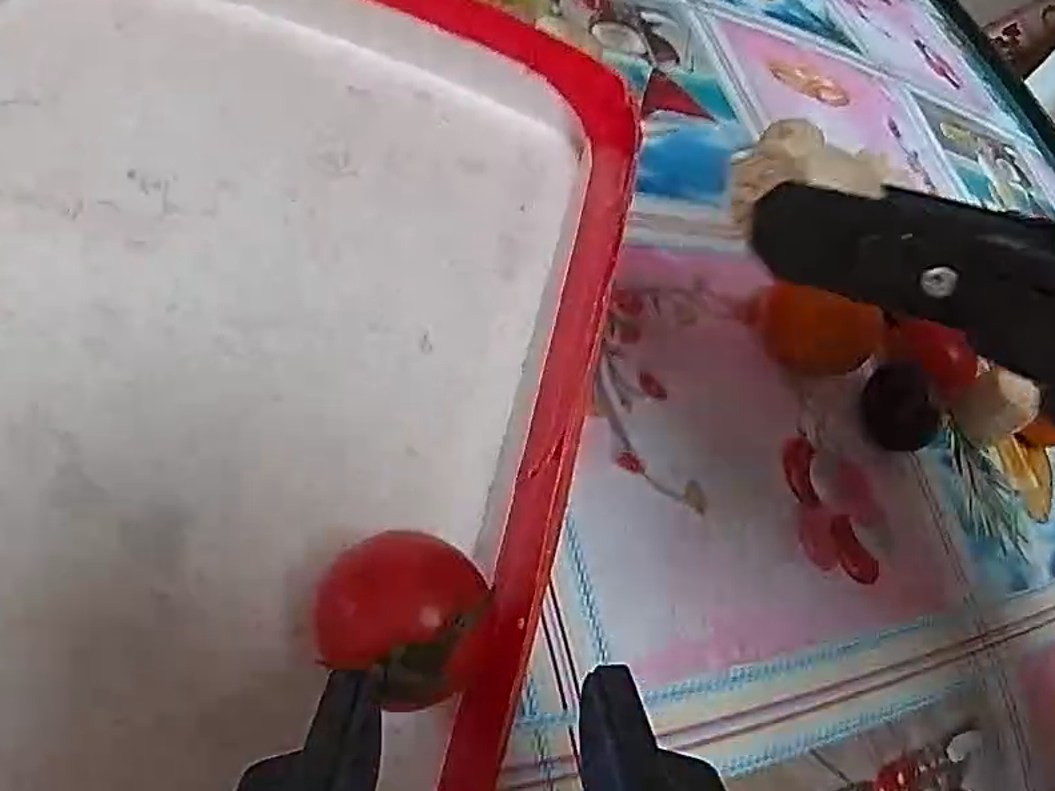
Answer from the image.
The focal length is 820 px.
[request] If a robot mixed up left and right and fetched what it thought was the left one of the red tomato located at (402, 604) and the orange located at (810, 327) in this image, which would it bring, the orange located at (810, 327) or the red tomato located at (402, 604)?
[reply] the orange
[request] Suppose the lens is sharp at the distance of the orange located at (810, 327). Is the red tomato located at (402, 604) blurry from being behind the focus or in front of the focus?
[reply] in front of the focus
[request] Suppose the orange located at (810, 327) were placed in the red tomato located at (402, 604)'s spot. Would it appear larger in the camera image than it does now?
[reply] yes
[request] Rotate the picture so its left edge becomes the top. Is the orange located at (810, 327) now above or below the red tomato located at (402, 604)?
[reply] below
